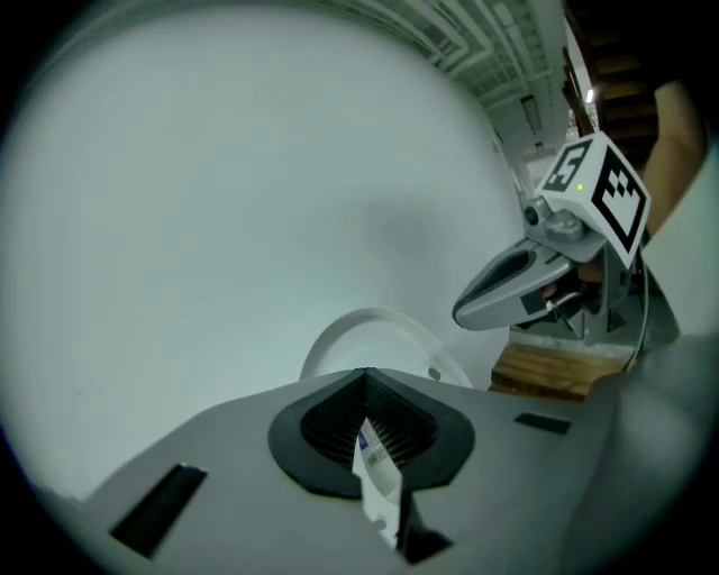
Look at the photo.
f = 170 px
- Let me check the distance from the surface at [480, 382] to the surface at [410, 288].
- The surface at [480, 382] and the surface at [410, 288] sit about 800 millimeters from each other.
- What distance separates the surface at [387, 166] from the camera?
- The distance between the lens and the surface at [387, 166] is 419 millimeters.
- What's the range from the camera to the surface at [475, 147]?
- The camera is separated from the surface at [475, 147] by 809 millimeters.
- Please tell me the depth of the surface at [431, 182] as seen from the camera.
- Along the camera's viewing axis, the surface at [431, 182] is 521 millimeters out.
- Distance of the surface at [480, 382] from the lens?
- The surface at [480, 382] is at a depth of 757 millimeters.
